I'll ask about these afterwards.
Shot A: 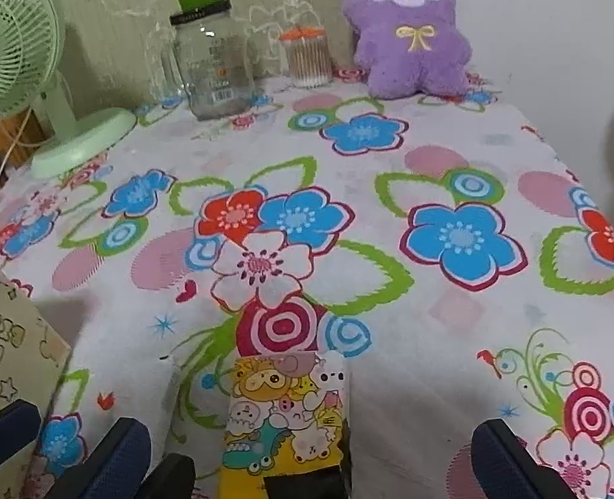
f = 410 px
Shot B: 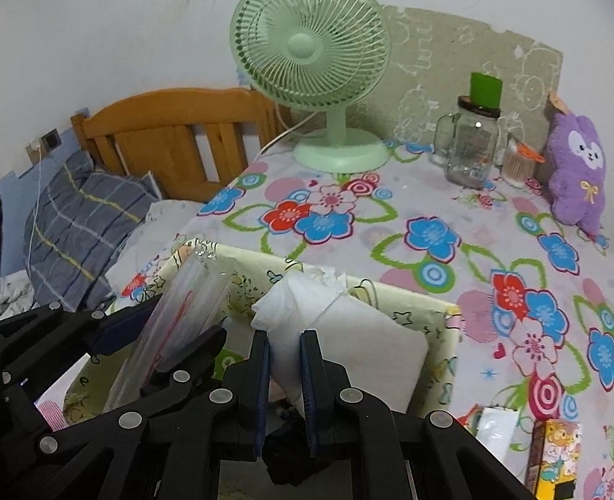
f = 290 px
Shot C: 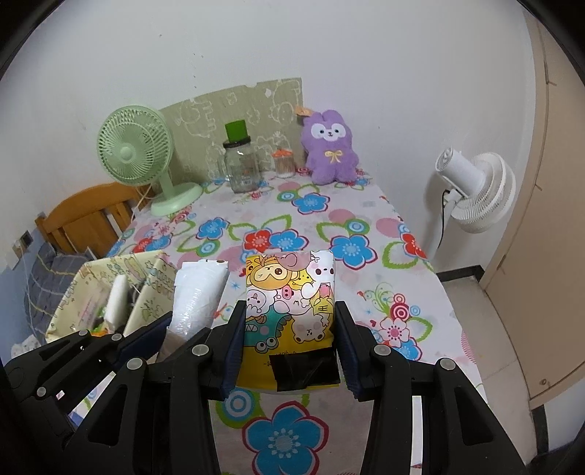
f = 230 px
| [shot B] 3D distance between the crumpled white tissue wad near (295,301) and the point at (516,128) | 0.575 metres. |
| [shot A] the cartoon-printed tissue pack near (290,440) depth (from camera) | 0.145 metres. |
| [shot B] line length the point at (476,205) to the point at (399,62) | 0.299 metres. |
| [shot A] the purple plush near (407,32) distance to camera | 0.405 metres. |
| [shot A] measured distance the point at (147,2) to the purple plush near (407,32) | 0.370 metres. |
